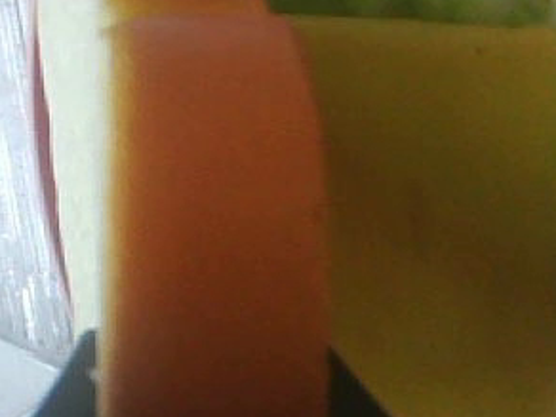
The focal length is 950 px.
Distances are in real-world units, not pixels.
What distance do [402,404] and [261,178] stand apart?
1.98 inches

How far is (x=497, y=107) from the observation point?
0.118 metres

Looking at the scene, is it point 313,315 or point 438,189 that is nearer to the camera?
point 313,315

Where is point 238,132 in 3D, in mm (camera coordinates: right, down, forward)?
(-3, -6, 78)

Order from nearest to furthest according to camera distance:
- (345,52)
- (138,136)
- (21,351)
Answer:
(138,136) < (345,52) < (21,351)

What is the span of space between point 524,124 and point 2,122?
225mm

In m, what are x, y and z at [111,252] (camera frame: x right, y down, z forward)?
(-0.014, 0.004, 0.077)

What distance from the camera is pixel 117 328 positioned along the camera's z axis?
0.077m

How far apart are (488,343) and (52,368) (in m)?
0.235

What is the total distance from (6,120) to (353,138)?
0.710 ft

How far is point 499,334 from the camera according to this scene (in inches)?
4.75

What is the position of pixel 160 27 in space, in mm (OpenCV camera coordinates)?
(-10, -16, 80)

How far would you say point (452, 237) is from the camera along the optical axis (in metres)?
0.118

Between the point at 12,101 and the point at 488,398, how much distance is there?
21.8cm

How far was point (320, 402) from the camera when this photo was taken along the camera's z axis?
79 mm

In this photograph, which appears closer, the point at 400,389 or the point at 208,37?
the point at 208,37

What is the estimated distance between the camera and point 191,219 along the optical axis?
3.02 inches

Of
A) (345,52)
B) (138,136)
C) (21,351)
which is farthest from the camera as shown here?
(21,351)

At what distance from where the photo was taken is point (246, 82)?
7.9 centimetres

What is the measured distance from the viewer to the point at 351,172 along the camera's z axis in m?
0.114

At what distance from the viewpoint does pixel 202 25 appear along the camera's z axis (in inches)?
3.24

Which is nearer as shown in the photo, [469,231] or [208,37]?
[208,37]
